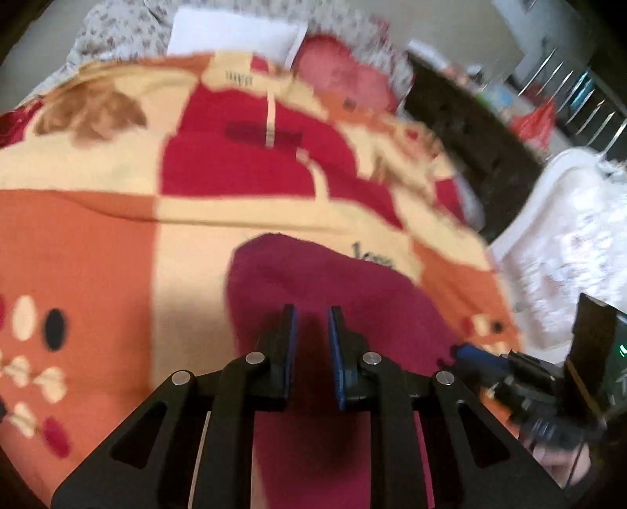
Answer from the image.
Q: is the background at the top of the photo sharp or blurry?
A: it's rather blurry and out of focus.
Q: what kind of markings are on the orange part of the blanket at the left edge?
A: it has oval, petal-like spots in cream, red and black.
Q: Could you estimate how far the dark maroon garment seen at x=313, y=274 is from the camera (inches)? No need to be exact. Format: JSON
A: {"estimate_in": 6}
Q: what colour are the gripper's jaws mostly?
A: they're mostly black.
